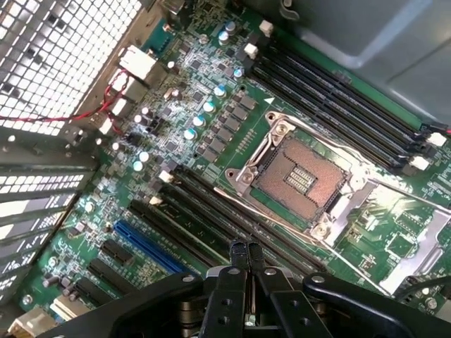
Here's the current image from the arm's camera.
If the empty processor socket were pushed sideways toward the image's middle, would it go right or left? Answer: left
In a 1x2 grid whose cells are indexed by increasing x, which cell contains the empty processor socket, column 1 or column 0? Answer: column 1
